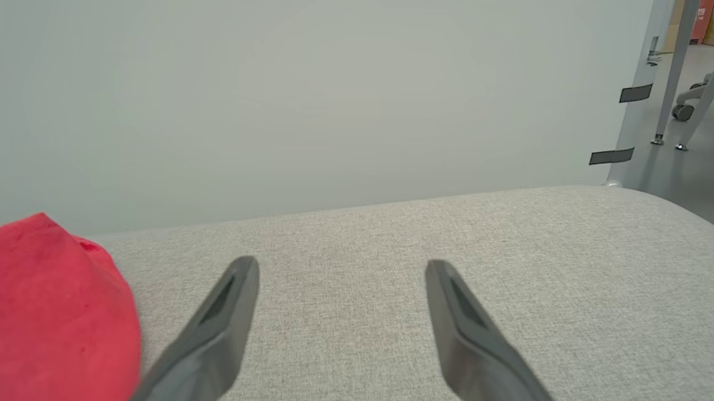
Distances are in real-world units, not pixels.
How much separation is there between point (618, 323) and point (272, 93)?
474 millimetres

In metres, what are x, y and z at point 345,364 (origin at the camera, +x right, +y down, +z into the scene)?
(-0.006, 0.090, 0.222)

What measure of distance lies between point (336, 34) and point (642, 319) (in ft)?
1.483

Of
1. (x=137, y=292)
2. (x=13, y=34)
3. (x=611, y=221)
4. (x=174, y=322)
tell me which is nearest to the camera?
(x=174, y=322)

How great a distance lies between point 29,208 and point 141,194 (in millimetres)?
185

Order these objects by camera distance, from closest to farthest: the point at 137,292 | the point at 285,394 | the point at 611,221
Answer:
the point at 285,394, the point at 137,292, the point at 611,221

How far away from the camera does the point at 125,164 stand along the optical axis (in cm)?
59.7

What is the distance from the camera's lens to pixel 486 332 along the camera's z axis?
0.082m

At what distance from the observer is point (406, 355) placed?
0.227 meters

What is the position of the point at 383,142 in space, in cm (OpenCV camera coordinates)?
(3.7, -8.3, 62.0)

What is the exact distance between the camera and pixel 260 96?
0.572 metres

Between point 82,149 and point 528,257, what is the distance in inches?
23.69

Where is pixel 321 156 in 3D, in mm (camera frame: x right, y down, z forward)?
(-53, -63, 620)

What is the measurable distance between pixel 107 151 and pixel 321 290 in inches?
18.72

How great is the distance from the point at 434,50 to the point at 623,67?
266mm

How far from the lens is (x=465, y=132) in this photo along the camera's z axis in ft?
2.050

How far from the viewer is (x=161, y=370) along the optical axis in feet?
0.228

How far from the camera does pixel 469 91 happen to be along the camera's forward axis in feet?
1.962

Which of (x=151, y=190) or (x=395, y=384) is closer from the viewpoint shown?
(x=395, y=384)

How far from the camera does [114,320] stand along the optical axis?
0.723 ft

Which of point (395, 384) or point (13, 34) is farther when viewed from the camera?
point (13, 34)

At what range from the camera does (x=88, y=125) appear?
0.566m

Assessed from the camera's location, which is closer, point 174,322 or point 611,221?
point 174,322
